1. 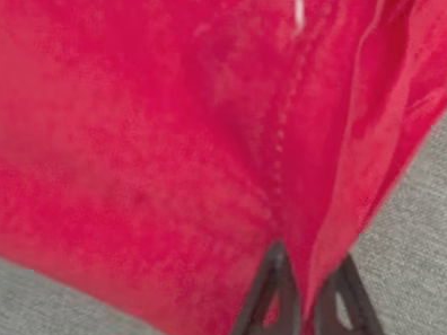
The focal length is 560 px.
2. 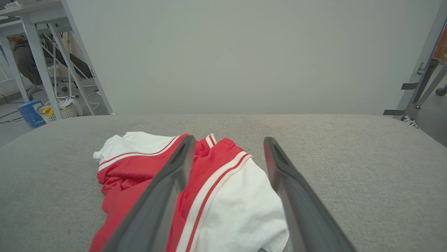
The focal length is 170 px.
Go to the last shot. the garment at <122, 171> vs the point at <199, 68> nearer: The garment at <122, 171>.
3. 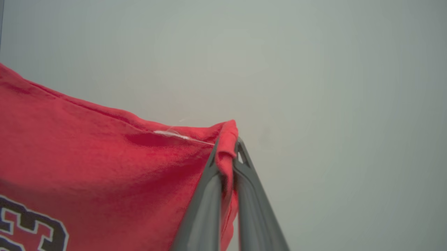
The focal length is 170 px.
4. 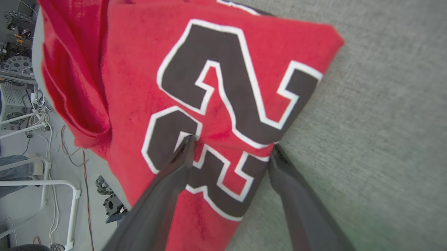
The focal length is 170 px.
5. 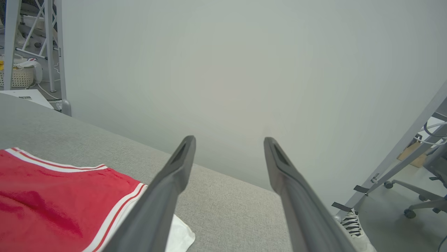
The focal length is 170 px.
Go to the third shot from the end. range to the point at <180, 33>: 13.5 inches.
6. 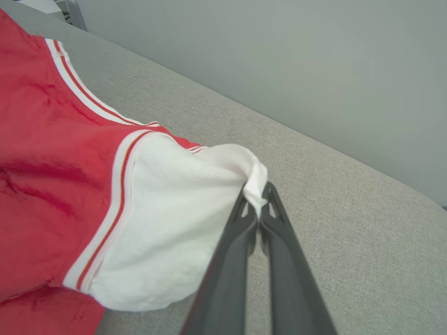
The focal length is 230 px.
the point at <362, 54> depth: 13.3 inches.
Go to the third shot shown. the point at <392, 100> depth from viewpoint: 11.7 inches.
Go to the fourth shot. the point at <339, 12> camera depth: 2.6 inches.
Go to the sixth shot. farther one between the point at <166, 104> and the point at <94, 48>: The point at <94, 48>.
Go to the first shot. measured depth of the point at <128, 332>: 5.8 inches.
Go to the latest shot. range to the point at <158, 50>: 22.9 inches.
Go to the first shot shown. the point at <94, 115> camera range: 5.5 inches.
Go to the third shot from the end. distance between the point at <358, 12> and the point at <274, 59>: 1.3 inches.
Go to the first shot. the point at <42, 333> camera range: 6.0 inches.
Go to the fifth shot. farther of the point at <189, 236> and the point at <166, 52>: The point at <166, 52>.
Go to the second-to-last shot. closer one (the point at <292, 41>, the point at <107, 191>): The point at <107, 191>.
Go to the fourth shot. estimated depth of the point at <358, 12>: 2.5 inches.
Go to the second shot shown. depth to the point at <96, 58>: 25.8 inches.
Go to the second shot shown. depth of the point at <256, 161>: 10.5 inches.
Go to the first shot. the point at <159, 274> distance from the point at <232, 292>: 0.8 inches.
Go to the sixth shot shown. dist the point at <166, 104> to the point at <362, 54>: 12.4 inches.
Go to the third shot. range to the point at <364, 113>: 11.9 inches.
